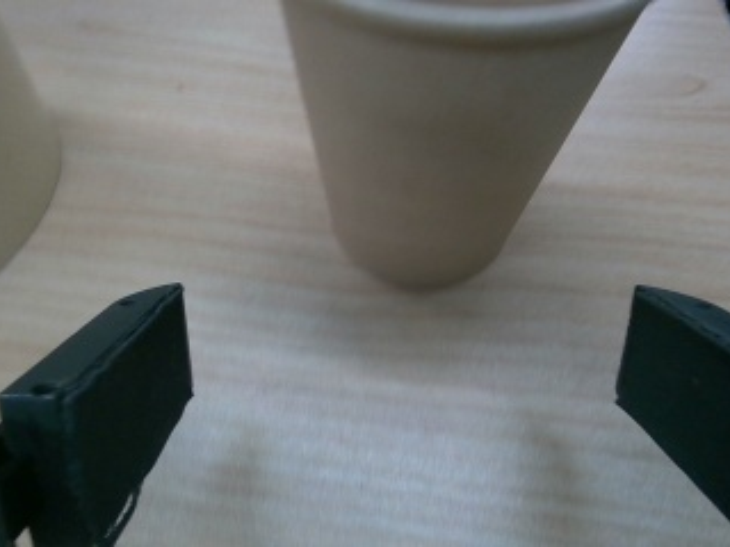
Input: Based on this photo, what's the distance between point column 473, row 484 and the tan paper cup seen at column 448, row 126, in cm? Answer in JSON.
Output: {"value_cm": 7.9}
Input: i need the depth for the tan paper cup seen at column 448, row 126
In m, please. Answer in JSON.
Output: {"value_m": 0.084}
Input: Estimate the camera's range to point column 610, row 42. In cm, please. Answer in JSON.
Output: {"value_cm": 7.5}
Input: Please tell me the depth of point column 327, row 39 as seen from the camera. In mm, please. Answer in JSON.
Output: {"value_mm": 78}
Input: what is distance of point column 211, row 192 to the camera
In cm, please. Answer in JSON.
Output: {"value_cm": 15.8}
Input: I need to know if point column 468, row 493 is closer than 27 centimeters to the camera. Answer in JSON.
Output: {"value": true}
